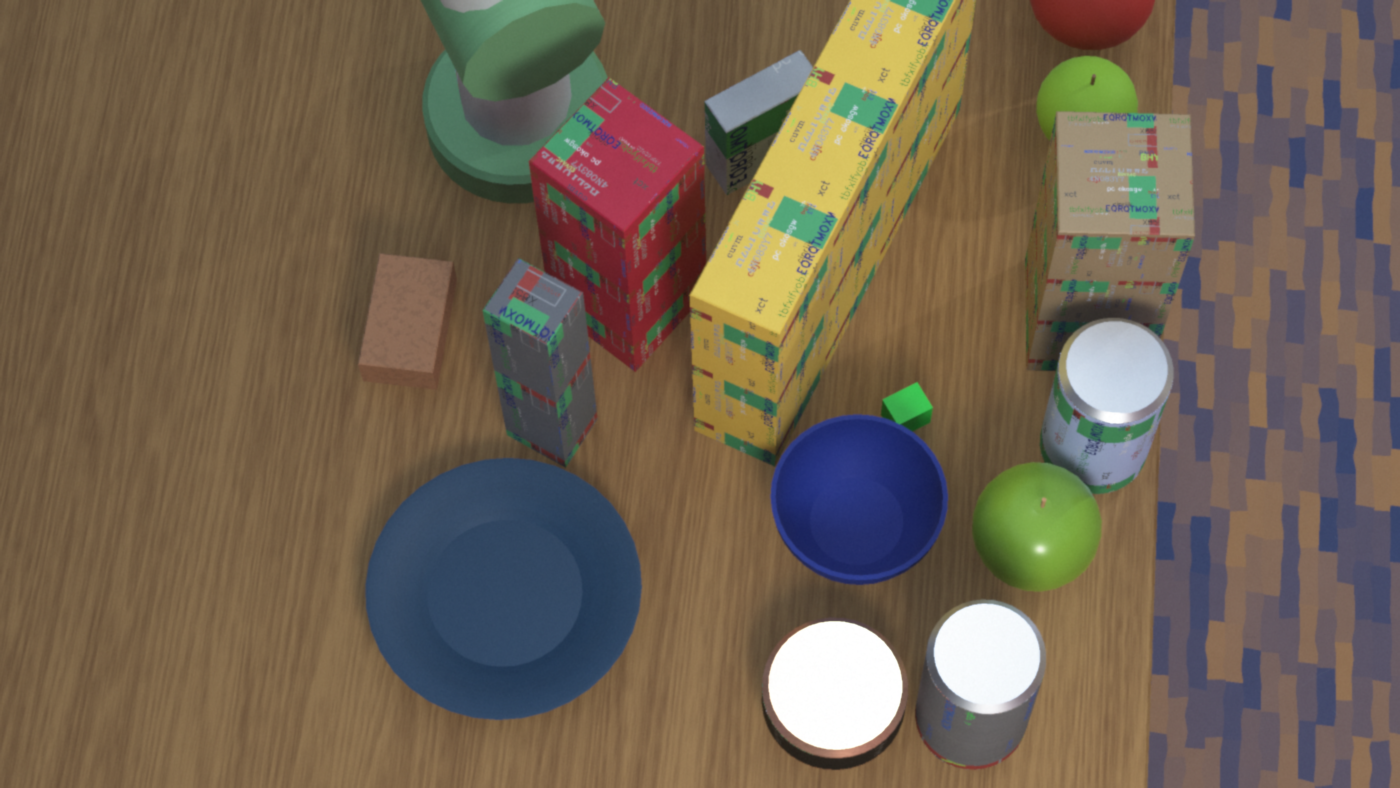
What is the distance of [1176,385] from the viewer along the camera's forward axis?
2537 millimetres

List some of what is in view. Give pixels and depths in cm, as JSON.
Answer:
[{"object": "can", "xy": [979, 683], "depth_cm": 158.2}]

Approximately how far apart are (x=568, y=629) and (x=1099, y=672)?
0.32 m

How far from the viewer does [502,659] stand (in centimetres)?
171.4

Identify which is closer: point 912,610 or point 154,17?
point 912,610

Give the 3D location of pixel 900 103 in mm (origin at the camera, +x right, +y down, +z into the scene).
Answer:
(114, -165, 1636)

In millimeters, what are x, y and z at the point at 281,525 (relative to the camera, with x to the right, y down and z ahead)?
(-255, 80, 1753)

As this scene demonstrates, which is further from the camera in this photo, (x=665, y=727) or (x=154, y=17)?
(x=154, y=17)

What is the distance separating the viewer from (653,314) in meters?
1.75

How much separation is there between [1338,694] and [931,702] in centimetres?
90.8

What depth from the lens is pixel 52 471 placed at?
69.63 inches

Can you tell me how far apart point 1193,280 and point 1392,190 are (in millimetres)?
206

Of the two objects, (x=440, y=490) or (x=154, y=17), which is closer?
(x=440, y=490)

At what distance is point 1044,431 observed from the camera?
1.74m

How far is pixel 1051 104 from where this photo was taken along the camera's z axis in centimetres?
180.6

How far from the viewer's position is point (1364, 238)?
259.1 cm

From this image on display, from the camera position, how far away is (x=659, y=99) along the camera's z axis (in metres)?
1.86

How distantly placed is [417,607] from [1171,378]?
0.47 m
